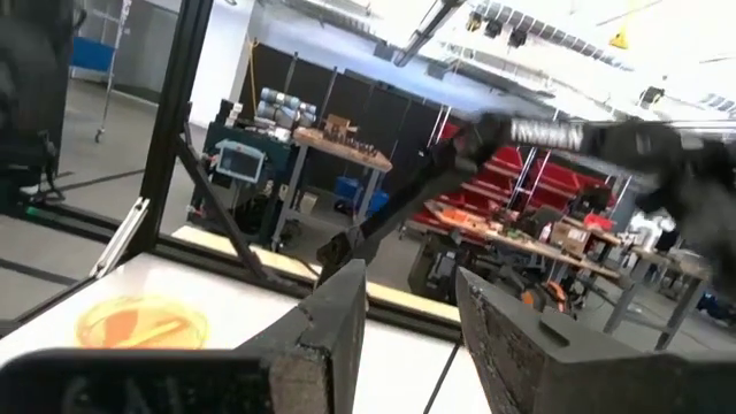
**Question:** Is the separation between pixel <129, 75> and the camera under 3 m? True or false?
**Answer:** False

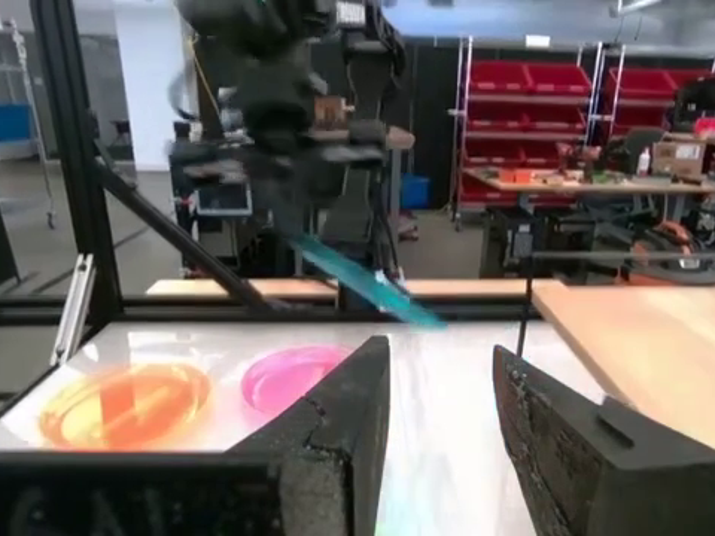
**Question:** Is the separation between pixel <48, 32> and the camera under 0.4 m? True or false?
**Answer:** False

